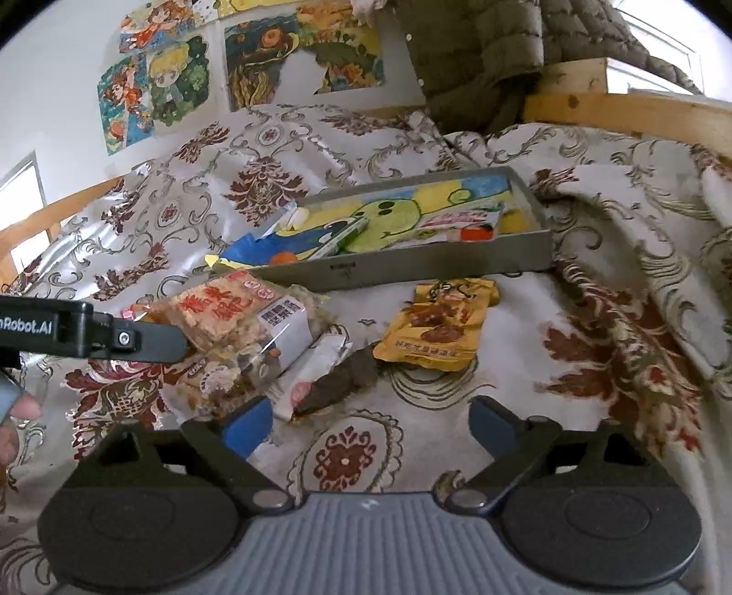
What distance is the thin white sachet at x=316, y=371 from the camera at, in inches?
8.7 in
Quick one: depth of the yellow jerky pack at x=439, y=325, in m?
0.225 m
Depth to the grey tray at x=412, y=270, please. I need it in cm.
28.8 cm
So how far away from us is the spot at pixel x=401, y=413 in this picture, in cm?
18.3 cm
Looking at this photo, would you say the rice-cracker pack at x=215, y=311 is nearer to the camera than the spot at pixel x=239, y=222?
Yep
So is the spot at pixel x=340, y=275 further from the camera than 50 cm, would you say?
Nope
